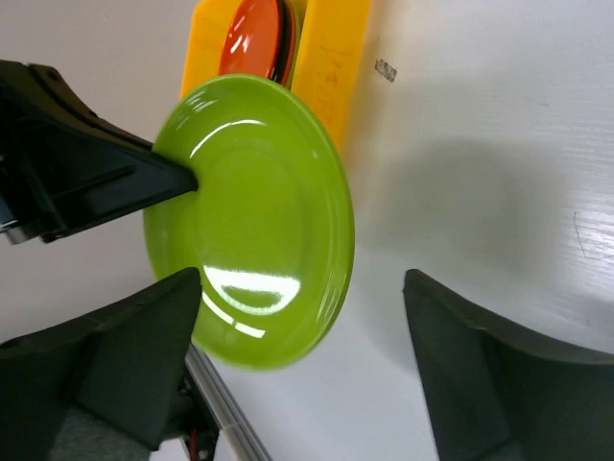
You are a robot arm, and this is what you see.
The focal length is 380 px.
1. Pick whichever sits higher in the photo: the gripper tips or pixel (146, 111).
Pixel (146, 111).
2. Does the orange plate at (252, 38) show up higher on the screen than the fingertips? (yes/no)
Yes.
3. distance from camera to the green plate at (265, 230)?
7.9 in.
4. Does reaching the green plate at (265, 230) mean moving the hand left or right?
Left.
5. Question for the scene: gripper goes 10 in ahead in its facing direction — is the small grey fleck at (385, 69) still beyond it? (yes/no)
No.
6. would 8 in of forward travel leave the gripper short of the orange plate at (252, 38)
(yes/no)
Yes.
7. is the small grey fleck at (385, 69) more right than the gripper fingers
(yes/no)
Yes.
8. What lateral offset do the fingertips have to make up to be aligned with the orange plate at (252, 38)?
2.6 in to the left.
